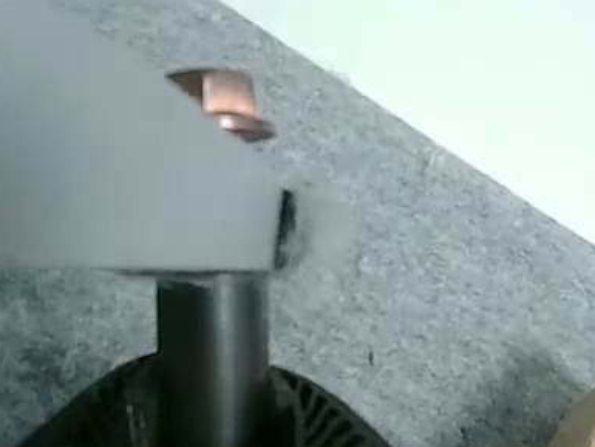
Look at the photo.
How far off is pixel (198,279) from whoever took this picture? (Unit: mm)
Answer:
111 millimeters
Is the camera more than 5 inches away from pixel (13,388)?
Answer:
yes
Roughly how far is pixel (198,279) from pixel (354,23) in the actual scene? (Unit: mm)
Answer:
383 millimeters
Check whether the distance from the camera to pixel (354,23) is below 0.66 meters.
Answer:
yes
